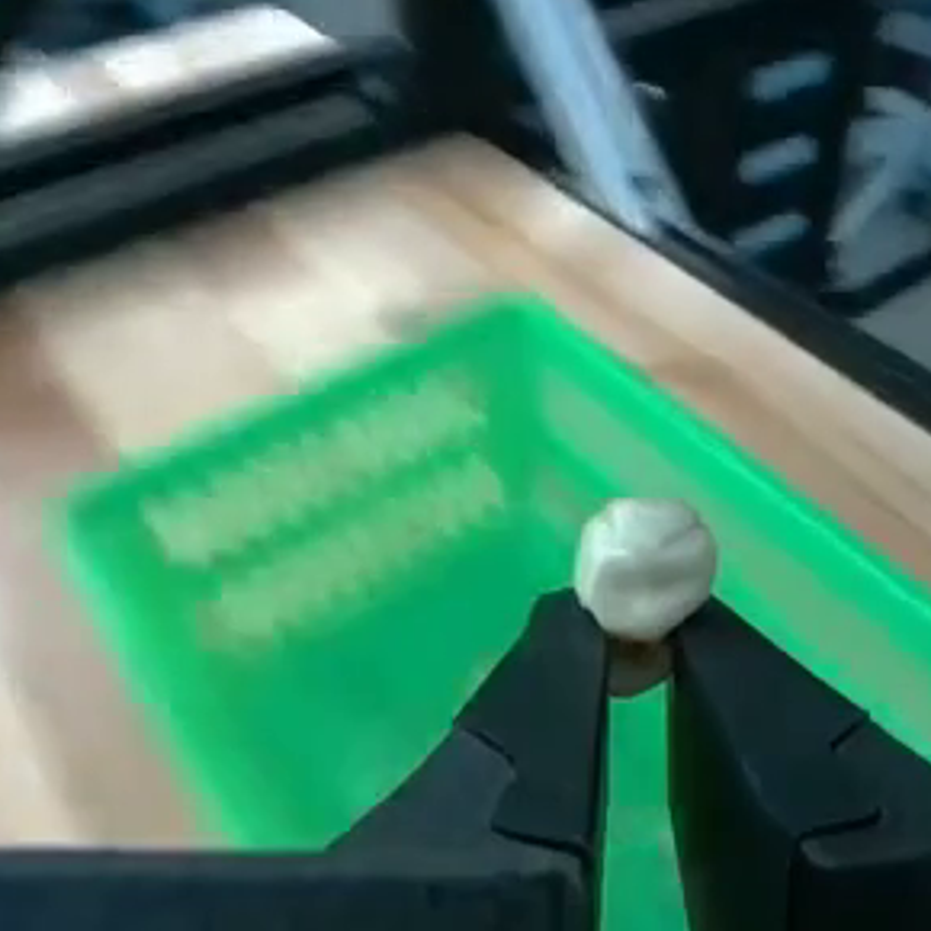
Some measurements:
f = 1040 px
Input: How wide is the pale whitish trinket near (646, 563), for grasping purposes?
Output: About 1.3 cm
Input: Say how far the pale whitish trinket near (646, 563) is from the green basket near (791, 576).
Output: About 10.4 cm
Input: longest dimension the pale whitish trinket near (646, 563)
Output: About 1.9 cm
